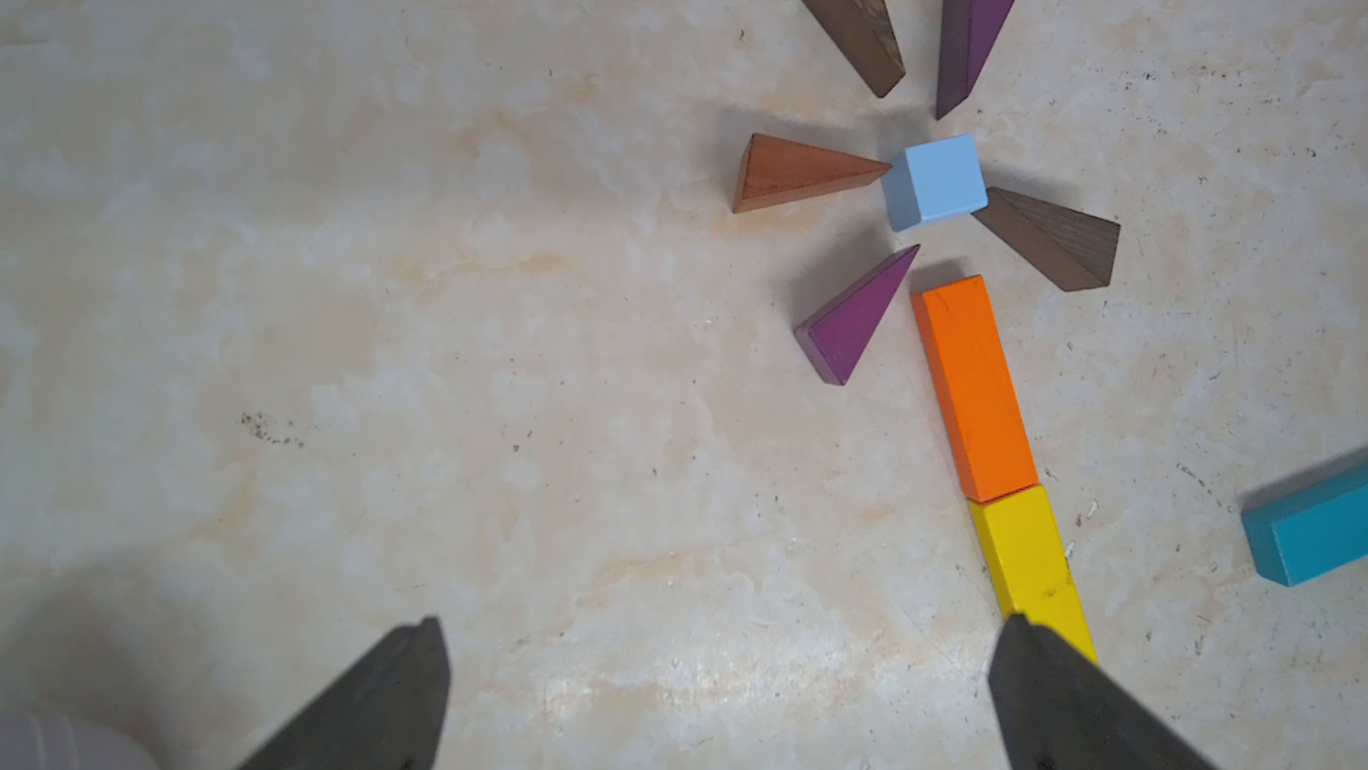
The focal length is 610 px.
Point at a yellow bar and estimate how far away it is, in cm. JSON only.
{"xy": [1023, 550], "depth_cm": 26.3}
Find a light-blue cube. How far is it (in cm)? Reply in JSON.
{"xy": [940, 179], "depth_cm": 25.0}
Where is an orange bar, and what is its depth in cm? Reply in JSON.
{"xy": [974, 382], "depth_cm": 26.4}
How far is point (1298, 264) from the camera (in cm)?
29.5
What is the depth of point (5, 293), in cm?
24.2
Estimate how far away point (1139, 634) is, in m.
0.279
